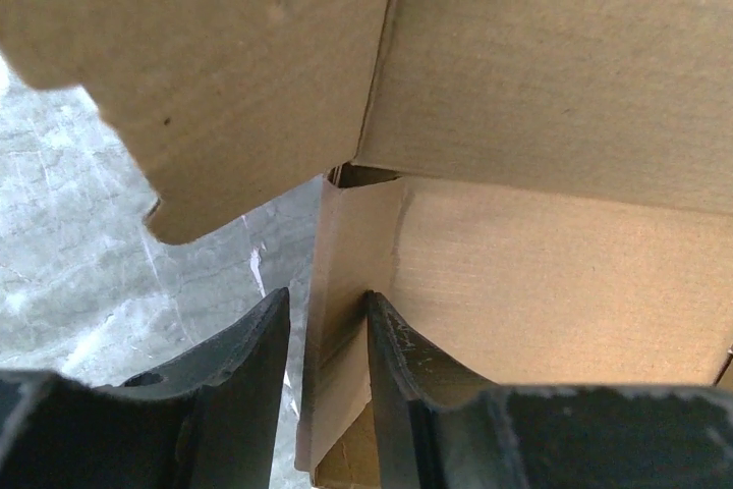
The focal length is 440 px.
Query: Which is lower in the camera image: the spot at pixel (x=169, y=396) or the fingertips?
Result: the spot at pixel (x=169, y=396)
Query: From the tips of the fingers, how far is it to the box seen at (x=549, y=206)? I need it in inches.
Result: 3.6 inches
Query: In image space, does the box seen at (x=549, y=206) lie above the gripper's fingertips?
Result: yes
